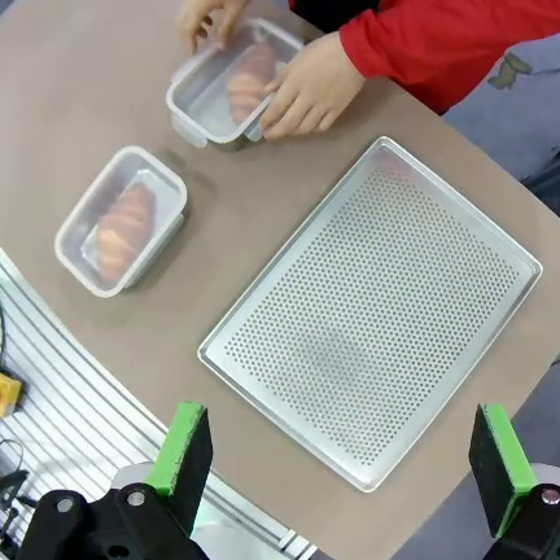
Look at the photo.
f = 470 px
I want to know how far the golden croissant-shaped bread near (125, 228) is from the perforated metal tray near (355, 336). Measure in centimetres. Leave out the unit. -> 34.8
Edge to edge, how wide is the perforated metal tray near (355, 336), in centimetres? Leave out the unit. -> 40.8
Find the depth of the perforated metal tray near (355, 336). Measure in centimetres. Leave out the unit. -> 62.9
